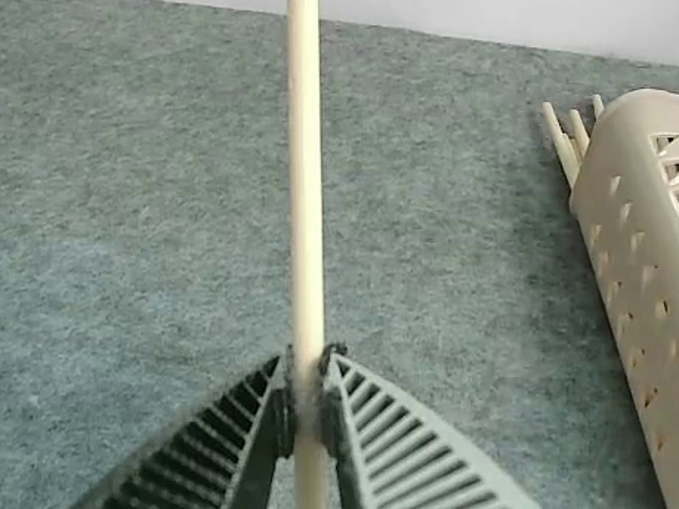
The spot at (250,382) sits 0.125 m from the camera.
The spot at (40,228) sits 0.326 m from the camera.
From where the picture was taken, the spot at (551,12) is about 0.440 m away.
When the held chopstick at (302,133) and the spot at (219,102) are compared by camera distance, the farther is the spot at (219,102).
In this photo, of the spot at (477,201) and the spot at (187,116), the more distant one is the spot at (187,116).
